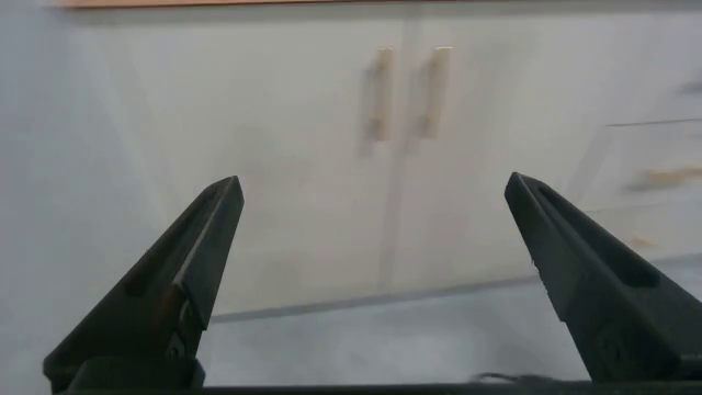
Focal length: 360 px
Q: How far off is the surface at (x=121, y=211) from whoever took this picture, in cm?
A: By my estimate, the surface at (x=121, y=211) is 59.1 centimeters from the camera.
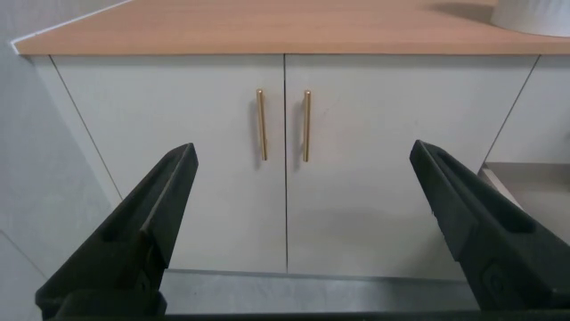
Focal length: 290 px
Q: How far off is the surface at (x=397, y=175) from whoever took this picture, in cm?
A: By my estimate, the surface at (x=397, y=175) is 61.0 centimeters from the camera.
